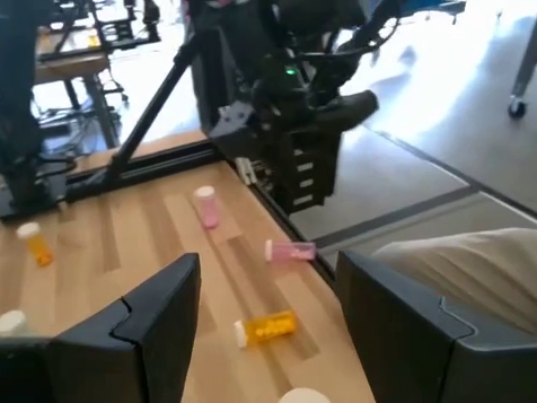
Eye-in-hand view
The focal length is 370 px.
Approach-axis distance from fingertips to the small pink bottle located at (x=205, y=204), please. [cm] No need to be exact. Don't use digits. Forty-one centimetres.
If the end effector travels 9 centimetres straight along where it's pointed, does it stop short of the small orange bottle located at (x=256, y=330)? Yes.
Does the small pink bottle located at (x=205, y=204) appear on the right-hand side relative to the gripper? No.
